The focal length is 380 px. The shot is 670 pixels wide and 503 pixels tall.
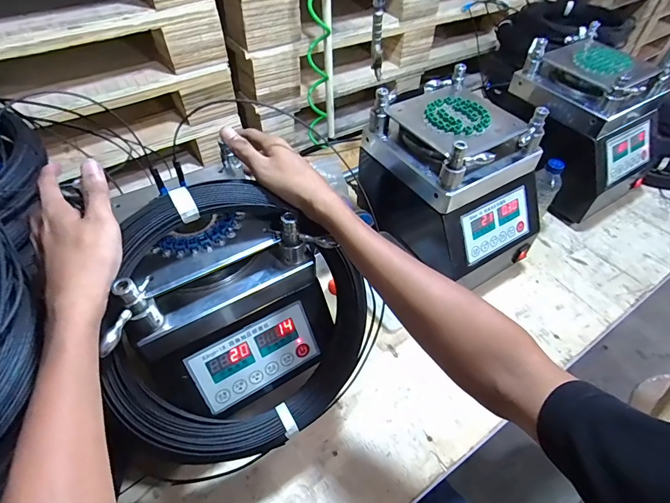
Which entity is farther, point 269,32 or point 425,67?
point 425,67

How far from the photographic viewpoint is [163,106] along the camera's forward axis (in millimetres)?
946

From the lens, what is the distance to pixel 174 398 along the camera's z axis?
43.0cm

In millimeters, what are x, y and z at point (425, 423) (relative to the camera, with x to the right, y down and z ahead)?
(138, 263, 562)

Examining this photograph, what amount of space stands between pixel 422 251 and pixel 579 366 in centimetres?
116.9

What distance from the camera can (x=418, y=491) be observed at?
1.657ft

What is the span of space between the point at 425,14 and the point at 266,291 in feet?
3.281

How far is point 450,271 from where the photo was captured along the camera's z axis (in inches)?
24.27

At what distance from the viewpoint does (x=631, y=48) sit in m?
1.964

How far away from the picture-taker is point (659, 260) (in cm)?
79.0

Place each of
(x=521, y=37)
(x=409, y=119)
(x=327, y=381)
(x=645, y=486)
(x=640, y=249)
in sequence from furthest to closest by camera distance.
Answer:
1. (x=521, y=37)
2. (x=640, y=249)
3. (x=409, y=119)
4. (x=327, y=381)
5. (x=645, y=486)

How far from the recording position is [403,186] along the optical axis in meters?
0.639

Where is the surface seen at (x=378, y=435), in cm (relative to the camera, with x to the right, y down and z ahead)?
(6.5, 27.3, 55.1)

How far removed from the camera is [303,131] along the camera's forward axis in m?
1.092

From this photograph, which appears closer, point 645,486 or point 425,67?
point 645,486

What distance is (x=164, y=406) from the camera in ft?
1.354

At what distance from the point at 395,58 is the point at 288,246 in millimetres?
929

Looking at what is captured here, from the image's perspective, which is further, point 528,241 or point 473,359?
point 528,241

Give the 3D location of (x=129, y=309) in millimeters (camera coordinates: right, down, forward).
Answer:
(-195, 56, 368)

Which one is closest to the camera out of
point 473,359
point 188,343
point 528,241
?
point 473,359

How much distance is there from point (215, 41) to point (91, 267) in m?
0.688

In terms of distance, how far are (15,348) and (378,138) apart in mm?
549

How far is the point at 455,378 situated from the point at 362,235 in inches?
6.51
